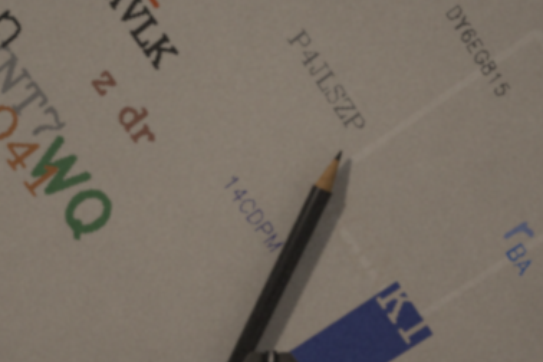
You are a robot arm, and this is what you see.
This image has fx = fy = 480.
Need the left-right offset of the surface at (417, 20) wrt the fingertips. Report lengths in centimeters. 4.7 cm to the right
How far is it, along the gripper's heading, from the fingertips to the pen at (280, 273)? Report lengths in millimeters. Roughly 39 mm
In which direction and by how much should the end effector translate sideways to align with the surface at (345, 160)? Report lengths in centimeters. 2.5 cm to the right
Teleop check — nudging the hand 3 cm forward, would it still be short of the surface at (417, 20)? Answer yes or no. Yes
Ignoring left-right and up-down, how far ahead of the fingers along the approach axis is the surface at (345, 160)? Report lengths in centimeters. Roughly 5.8 cm
